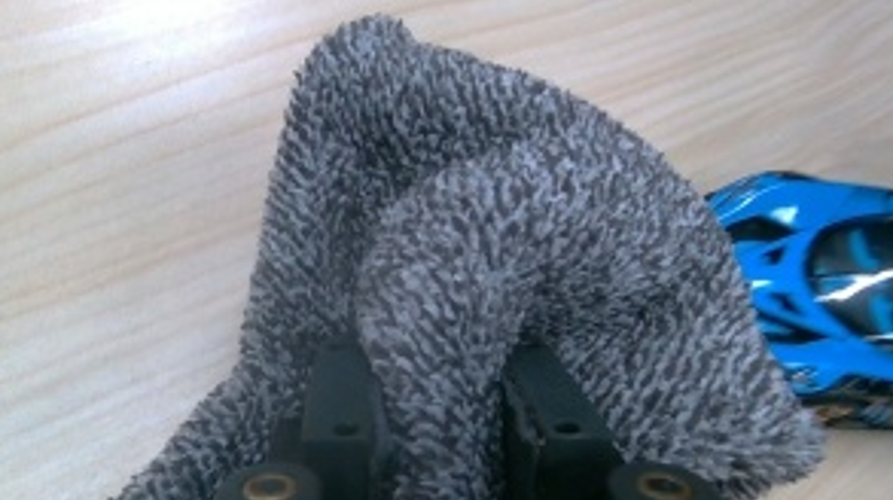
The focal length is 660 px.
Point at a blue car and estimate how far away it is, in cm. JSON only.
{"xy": [873, 263], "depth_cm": 16.8}
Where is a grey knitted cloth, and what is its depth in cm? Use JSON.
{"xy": [486, 227], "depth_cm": 9.3}
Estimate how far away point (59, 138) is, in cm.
16.6
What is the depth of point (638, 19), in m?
0.23
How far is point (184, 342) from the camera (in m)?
0.15
